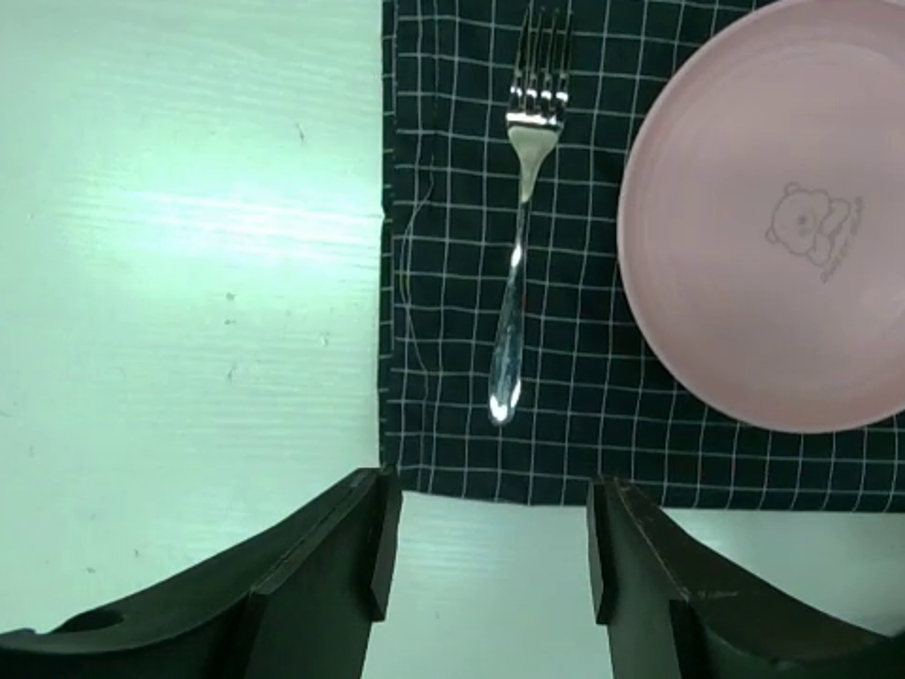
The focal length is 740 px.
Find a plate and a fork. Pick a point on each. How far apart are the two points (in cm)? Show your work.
Plate: at (826, 200), depth ≈ 36.1 cm
Fork: at (538, 106), depth ≈ 33.7 cm
Difference across the image ≈ 14.6 cm
Depth difference = 36.1 − 33.7 = 2.4 cm
Distance = √(difference across the image² + depth difference²) = √(14.6² + 2.4²) = 14.8 cm
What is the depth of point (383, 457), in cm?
37.3
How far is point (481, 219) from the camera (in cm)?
34.7
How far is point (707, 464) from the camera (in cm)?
37.9
